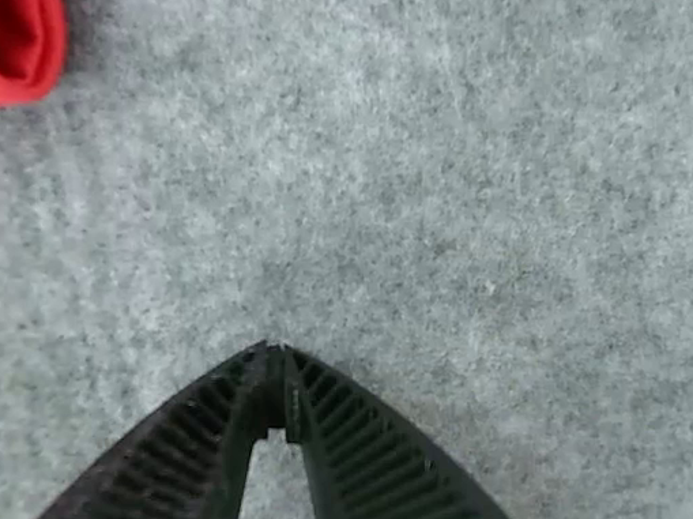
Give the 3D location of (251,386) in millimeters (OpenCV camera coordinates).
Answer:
(-18, 24, 114)

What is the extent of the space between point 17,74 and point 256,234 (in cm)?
5.3

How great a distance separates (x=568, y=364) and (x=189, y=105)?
0.337 ft

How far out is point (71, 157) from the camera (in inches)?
4.76

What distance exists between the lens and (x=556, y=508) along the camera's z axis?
0.489 feet

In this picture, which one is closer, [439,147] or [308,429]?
[308,429]

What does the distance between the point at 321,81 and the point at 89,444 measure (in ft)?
0.294

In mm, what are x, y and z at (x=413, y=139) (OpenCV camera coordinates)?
(14, -26, 135)

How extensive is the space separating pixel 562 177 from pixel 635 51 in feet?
0.105

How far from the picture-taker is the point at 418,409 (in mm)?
141

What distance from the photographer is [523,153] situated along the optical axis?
140mm

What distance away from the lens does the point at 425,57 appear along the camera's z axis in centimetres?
13.3

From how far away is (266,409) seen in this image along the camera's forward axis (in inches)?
4.73

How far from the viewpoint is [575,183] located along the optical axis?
0.143 metres

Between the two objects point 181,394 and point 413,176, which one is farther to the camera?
point 413,176

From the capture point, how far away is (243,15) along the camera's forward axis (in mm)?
125

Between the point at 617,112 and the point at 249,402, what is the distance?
0.103 meters

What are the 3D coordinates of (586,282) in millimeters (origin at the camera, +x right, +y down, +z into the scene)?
(56, 5, 146)

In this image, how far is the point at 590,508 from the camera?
0.494 ft

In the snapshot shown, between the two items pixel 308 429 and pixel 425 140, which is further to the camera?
pixel 425 140

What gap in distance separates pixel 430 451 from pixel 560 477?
0.216ft
